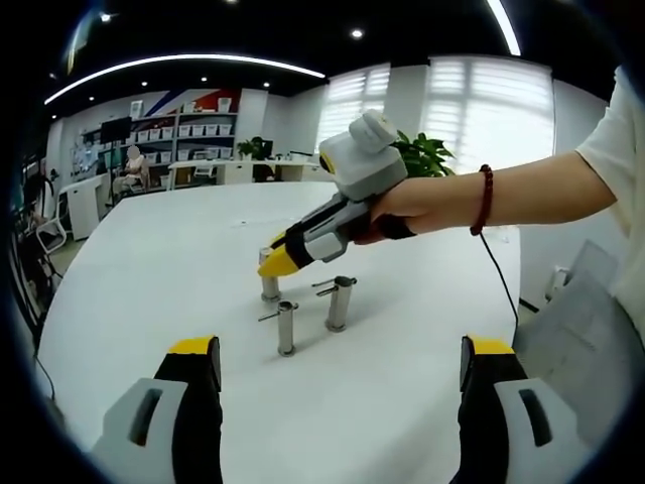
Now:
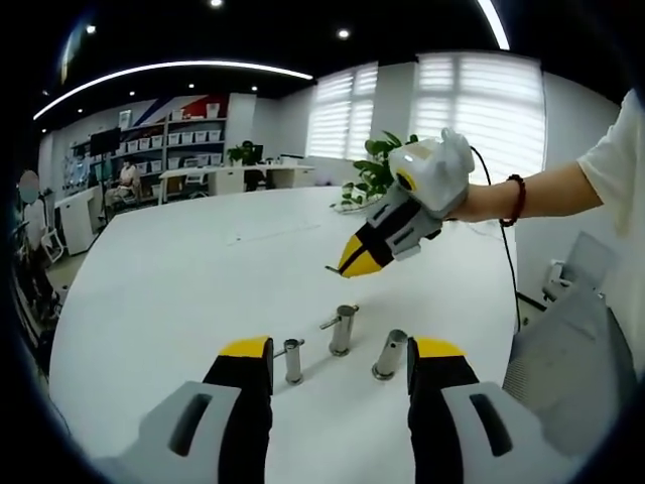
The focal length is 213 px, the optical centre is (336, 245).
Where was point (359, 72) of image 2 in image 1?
[371, 72]
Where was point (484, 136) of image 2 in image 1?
[492, 141]
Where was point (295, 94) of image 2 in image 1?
[307, 92]
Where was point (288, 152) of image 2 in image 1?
[298, 149]
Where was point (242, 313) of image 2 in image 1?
[241, 286]
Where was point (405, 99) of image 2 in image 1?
[416, 101]
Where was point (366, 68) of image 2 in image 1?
[378, 68]
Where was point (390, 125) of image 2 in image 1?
[401, 126]
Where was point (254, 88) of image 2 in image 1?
[266, 84]
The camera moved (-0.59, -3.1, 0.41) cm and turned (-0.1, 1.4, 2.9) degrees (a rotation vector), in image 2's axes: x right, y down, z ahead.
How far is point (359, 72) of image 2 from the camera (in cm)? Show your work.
Same point in image 1: (371, 72)
Lens distortion: too large to triangulate
Depth by eye ≈ 277.3 cm
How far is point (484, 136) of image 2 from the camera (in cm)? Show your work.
Same point in image 1: (492, 141)
Lens distortion: too large to triangulate
Depth by eye ≈ 169.0 cm
